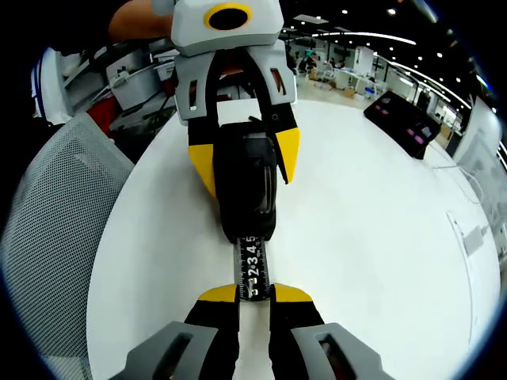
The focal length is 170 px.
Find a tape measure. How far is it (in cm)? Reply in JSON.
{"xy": [252, 277], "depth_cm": 12.0}
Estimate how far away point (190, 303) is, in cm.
11.6
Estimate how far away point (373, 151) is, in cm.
25.6
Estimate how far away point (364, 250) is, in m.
0.141
